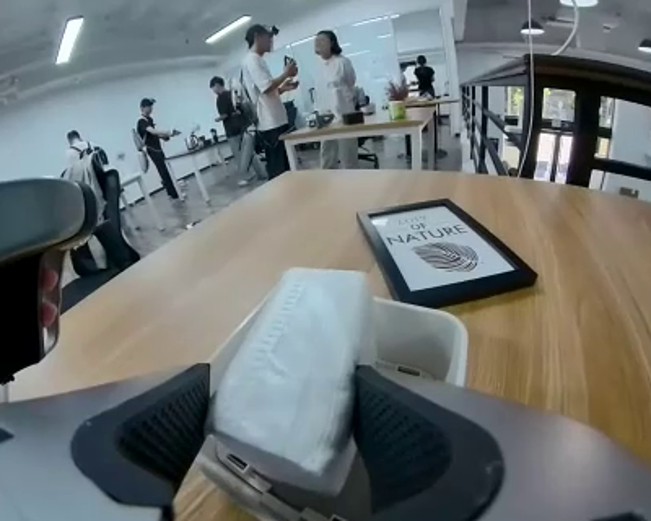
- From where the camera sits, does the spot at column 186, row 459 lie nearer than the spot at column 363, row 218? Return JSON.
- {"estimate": true}
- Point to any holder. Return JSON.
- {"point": [428, 329]}
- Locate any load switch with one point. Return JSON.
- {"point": null}
